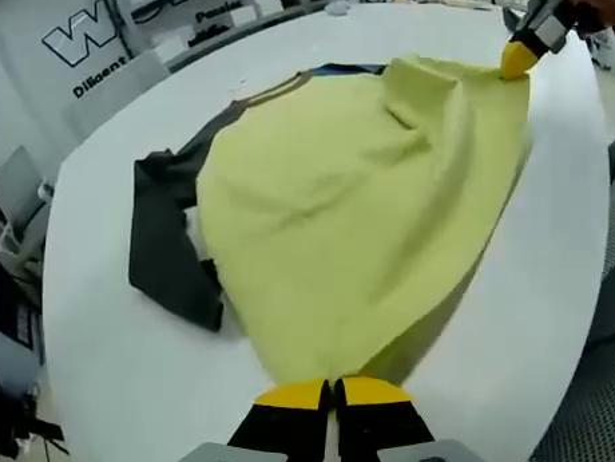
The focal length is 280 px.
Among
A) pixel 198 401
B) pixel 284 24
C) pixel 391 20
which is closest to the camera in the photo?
pixel 198 401

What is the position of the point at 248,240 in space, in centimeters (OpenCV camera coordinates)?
(-4.3, 0.6, 20.3)

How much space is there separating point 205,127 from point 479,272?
0.39m

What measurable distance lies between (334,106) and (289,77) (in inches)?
7.32

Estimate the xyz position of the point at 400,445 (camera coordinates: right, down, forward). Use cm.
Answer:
(2.4, 5.6, 5.6)

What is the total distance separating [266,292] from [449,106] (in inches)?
8.69

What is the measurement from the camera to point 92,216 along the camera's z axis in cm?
33.8

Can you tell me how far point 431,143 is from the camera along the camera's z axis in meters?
0.23

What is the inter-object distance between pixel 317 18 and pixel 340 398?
1.26 m

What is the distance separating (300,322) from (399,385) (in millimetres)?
65

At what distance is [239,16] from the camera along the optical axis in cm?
184.6

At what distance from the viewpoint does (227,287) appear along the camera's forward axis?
7.35 inches

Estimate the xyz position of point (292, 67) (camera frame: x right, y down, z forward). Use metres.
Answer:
(-0.032, -0.314, 0.482)

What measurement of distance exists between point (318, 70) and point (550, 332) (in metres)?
0.46

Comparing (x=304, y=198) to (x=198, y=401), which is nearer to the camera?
(x=198, y=401)

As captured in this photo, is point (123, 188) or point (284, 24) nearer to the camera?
point (123, 188)

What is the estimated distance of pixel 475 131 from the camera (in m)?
0.21

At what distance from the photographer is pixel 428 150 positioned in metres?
0.22

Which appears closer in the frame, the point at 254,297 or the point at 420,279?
the point at 420,279

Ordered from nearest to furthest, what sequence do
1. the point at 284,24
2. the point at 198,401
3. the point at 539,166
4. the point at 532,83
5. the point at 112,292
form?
the point at 198,401
the point at 539,166
the point at 112,292
the point at 532,83
the point at 284,24

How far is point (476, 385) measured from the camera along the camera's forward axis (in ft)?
0.38

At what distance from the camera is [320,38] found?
24.67 inches

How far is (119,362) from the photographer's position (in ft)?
0.58
